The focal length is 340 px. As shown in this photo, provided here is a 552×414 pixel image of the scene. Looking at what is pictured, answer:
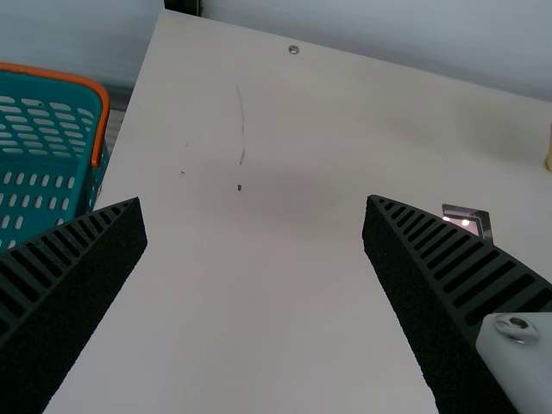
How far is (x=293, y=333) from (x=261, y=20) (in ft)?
1.30

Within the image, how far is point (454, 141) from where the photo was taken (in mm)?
425

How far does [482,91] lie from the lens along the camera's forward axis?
47.1cm

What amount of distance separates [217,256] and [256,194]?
0.242 feet

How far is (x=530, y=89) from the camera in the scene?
53.7cm

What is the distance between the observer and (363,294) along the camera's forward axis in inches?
12.86

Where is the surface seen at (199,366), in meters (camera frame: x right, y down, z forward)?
(-0.063, 0.135, 0.275)

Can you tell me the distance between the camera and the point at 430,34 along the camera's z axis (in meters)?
0.46

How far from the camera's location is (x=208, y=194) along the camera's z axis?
33.0 cm

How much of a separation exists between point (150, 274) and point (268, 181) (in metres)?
0.14

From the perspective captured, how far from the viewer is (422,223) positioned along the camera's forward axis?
101 millimetres

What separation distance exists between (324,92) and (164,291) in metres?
0.29

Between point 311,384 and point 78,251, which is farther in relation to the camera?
point 311,384

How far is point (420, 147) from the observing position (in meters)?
0.41

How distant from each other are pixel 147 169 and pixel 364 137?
9.61 inches

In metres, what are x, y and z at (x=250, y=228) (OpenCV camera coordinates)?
(-0.025, 0.026, 0.327)

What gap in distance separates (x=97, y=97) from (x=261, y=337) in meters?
0.32

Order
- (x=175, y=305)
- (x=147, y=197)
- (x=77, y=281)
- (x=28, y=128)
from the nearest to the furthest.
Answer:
(x=77, y=281) → (x=175, y=305) → (x=147, y=197) → (x=28, y=128)

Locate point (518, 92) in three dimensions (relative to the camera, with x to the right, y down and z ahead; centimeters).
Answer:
(39.6, -17.8, 54.4)

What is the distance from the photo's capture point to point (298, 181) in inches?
14.05

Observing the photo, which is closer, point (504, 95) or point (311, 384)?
point (311, 384)

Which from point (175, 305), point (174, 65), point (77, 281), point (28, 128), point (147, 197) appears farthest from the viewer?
point (28, 128)

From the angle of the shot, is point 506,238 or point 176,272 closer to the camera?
point 176,272
